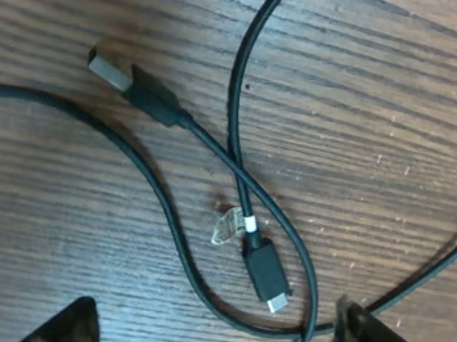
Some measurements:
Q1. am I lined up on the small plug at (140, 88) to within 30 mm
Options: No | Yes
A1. No

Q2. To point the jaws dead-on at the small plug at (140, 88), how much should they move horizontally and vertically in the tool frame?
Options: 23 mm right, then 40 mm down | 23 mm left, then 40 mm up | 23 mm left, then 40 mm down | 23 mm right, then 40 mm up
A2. 23 mm left, then 40 mm up

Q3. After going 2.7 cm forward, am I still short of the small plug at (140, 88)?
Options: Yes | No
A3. Yes

